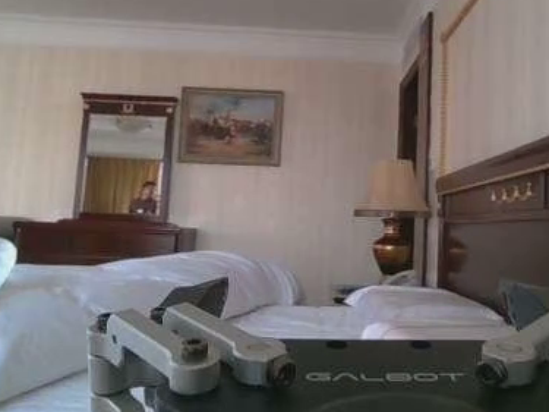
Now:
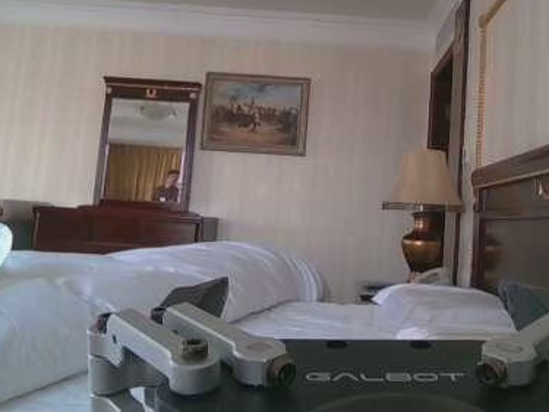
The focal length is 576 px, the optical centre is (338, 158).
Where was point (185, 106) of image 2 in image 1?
[161, 120]
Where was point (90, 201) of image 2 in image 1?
[69, 215]
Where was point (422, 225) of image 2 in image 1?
[392, 230]
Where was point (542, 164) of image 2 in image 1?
[494, 173]
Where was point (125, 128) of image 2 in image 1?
[102, 142]
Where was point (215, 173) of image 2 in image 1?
[193, 185]
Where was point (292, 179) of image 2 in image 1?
[267, 189]
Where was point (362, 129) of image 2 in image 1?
[334, 139]
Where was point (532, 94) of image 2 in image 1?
[486, 108]
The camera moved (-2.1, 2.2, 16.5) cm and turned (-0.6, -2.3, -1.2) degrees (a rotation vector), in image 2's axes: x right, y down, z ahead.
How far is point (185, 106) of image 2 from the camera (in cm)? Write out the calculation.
Match in image 1: (161, 120)
Lens distortion: small
Without the rotation = (161, 120) rotated by (0.6, 2.3, 1.2) degrees = (187, 111)
Parallax in y = 111 - 106 = 5 px, too small to triangulate
Depth: about 437.6 cm
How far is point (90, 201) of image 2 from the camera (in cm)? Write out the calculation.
Match in image 1: (69, 215)
Lens distortion: small
Without the rotation = (69, 215) rotated by (0.6, 2.3, 1.2) degrees = (96, 203)
Parallax in x = 96 - 90 = 6 px, too small to triangulate
Depth: about 430.7 cm
